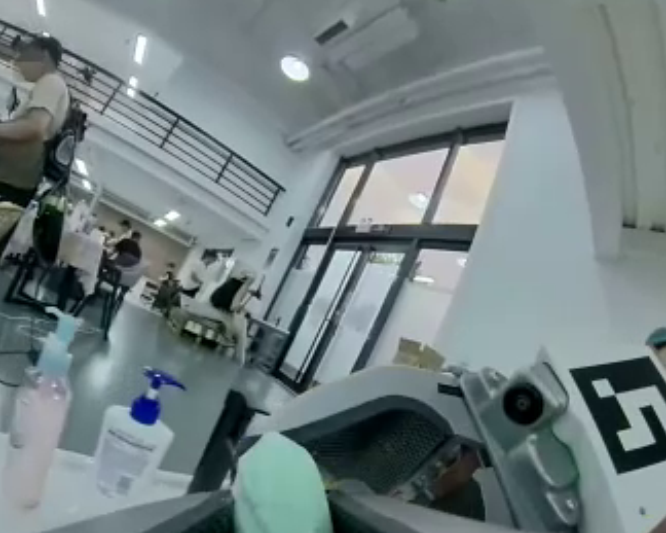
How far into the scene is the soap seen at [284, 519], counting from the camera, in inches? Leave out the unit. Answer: 2.7
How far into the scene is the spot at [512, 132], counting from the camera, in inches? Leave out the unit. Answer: 135.0
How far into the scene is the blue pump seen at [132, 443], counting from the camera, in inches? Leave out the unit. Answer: 9.2
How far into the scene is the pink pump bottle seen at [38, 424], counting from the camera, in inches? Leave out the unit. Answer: 6.6
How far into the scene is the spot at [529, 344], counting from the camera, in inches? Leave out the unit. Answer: 90.4
